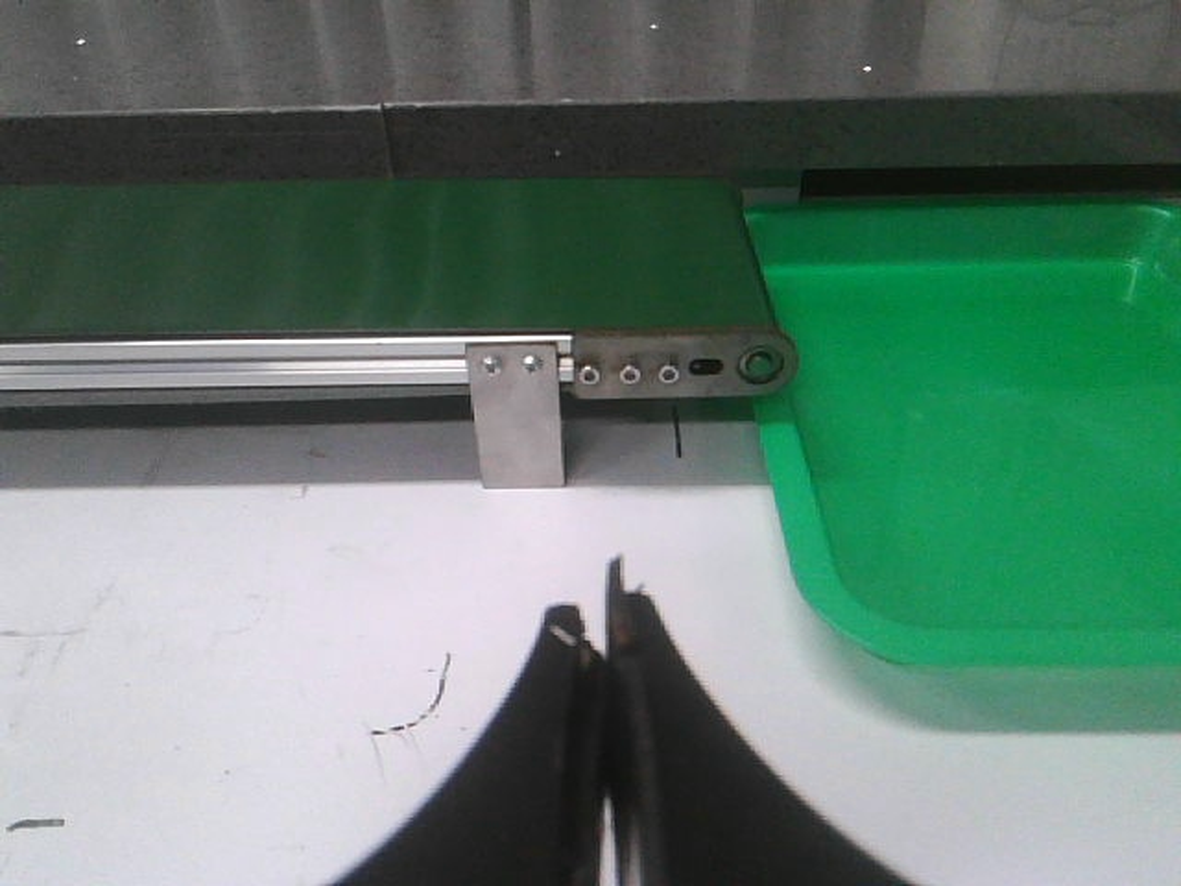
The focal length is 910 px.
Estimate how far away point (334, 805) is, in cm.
25.7
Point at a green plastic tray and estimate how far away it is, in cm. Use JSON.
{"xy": [973, 434], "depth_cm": 38.4}
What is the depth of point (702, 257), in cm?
37.2
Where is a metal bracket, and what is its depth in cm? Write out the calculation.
Location: (510, 377)
Edge pixels: (474, 417), (559, 413)
Span in the image = sqrt((559 - 474)**2 + (417 - 413)**2) = 85 px
Real span ~ 3.2 cm
Distance from the camera = focal length * real span / span in the image = 910 * 3.2 / 85 = 34.3 cm
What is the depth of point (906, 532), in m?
0.338
